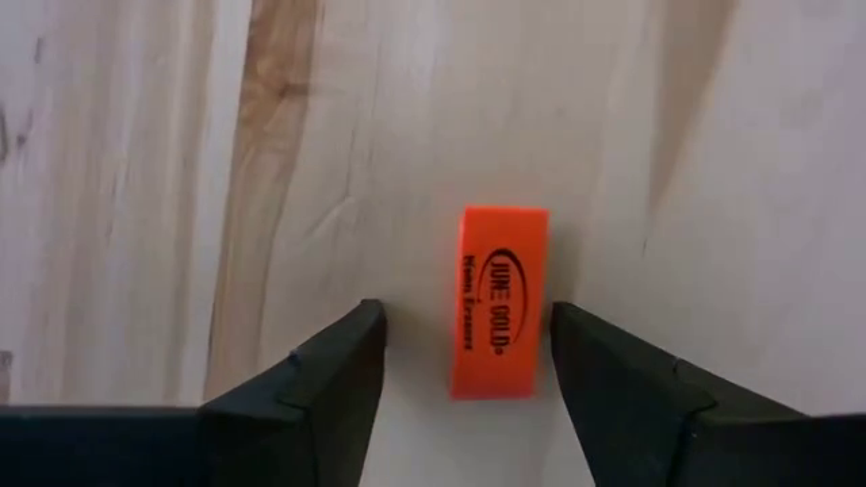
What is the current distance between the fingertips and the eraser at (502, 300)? 1.0 cm
